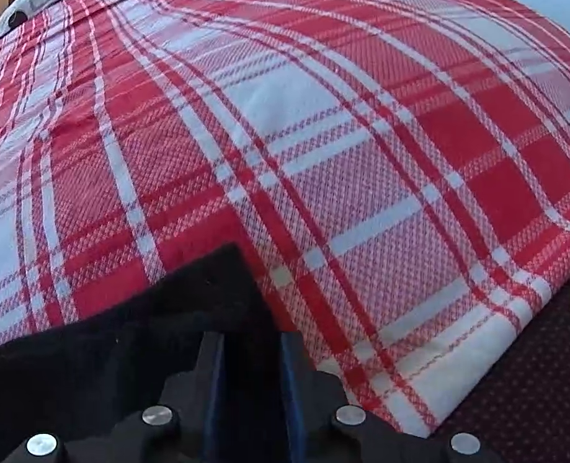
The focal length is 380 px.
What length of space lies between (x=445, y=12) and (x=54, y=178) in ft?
0.922

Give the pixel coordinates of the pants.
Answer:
[8,398]

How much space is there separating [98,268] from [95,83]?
0.212m

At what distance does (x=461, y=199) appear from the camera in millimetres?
150

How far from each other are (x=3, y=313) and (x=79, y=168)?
8.1 cm

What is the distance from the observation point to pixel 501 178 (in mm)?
154

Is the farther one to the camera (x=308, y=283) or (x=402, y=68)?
(x=402, y=68)

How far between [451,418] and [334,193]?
9.5cm

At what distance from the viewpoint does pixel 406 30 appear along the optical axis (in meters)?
0.210

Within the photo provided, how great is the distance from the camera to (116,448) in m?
0.059

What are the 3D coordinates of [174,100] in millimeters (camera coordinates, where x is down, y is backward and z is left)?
(-70, -189, 58)

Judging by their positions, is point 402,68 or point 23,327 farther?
point 402,68

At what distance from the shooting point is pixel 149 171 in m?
0.160

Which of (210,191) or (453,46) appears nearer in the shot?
(210,191)

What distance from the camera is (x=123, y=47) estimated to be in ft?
1.243

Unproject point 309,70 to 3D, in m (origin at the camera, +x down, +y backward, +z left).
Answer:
(-0.085, -0.188, -0.014)

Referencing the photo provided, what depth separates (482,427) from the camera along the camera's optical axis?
0.101 metres

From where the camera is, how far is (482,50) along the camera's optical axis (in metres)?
0.196
